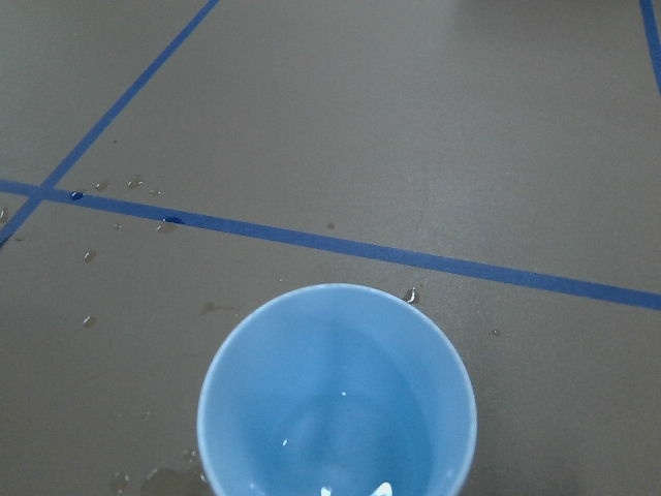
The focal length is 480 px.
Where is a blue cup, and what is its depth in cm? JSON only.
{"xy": [338, 393], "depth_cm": 20.2}
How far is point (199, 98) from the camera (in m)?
0.367
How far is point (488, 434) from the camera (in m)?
0.205
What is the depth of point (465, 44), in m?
0.396
